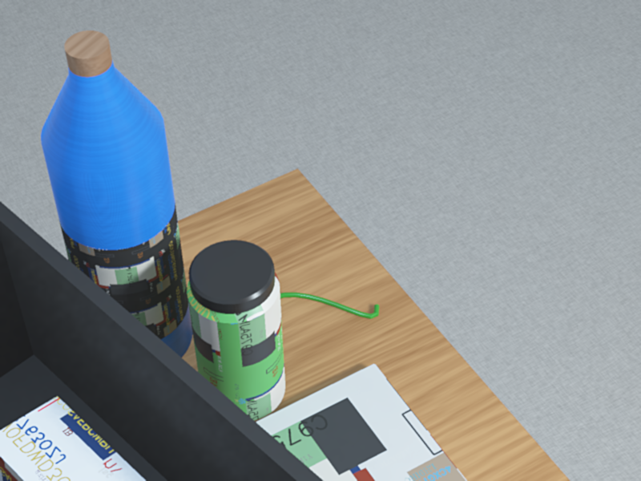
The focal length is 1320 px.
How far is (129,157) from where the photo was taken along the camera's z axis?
915 millimetres

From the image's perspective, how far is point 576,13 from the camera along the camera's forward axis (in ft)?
9.513

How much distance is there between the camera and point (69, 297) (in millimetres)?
950

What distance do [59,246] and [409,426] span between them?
1.527 metres

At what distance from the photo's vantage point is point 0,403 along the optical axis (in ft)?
3.491

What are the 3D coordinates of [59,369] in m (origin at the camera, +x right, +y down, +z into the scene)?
(-0.210, 0.104, 1.064)

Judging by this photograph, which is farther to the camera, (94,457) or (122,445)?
(122,445)

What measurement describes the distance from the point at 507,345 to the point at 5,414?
1348mm

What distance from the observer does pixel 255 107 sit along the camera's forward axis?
8.879ft

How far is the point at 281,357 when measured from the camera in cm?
102.7

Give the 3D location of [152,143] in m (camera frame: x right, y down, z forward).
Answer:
(-0.118, -0.068, 0.927)

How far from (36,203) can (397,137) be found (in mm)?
718

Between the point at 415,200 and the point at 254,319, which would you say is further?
the point at 415,200

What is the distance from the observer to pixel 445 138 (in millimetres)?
2634

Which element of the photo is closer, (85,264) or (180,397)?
(180,397)

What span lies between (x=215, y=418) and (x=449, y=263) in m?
1.577

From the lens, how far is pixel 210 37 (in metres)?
2.863
